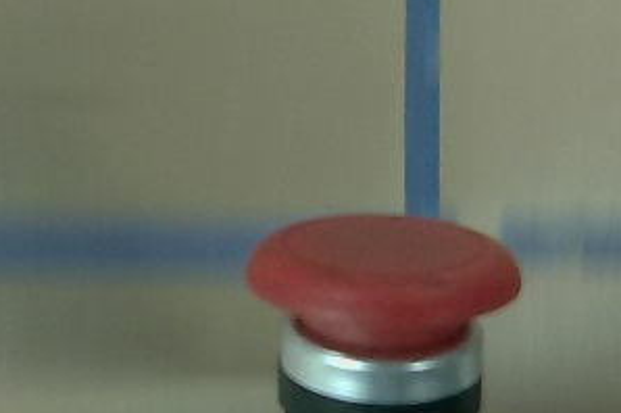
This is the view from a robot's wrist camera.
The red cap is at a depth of 0.126 m.
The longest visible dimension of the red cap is 0.037 m.
